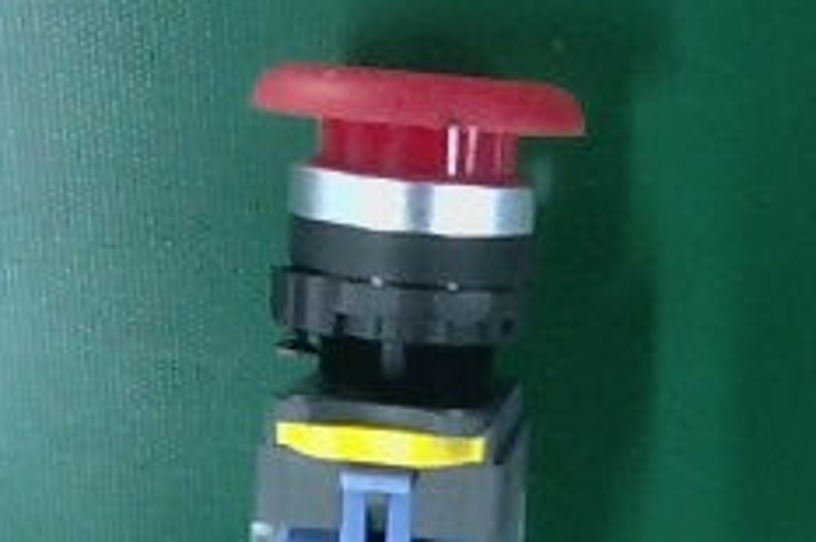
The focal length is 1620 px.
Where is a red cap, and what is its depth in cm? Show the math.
Pixel: (393, 124)
Edges: (412, 175), (421, 74)
Size in pixels = sqrt((421 - 412)^2 + (175 - 74)^2) = 101 px
Physical size ≈ 1.1 cm
Depth = focal length * physical size / size in pixels = 1620 * 1.1 / 101 = 17.6 cm
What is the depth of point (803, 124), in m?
0.208
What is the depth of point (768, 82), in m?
0.207
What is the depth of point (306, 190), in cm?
18.2
